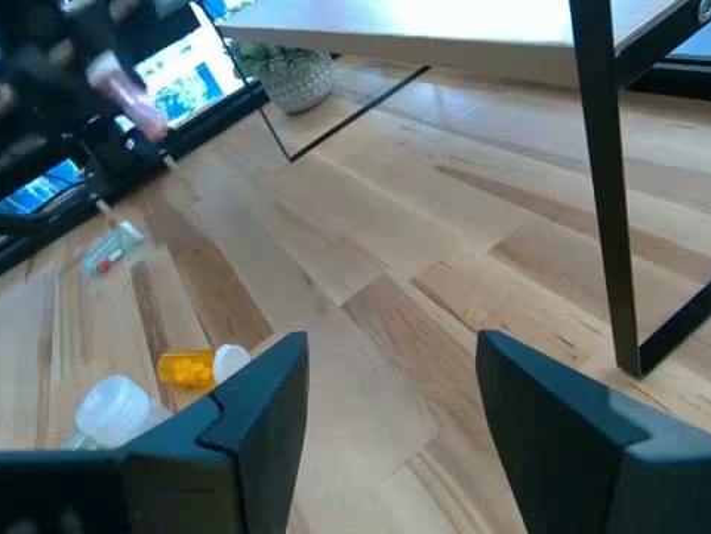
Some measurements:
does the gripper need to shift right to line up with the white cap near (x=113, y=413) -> no
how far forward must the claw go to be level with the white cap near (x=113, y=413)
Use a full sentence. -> The approach-axis offset between the TCP and the white cap near (x=113, y=413) is 13.1 cm.
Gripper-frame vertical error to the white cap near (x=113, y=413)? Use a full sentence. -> The gripper's vertical error to the white cap near (x=113, y=413), expressed in its own frame, is 11.9 cm down.
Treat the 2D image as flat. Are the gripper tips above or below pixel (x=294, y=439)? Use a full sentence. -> The gripper tips appear above pixel (x=294, y=439) in the 2D image.
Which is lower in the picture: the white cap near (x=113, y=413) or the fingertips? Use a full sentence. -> In the picture, the white cap near (x=113, y=413) appears lower than the fingertips.
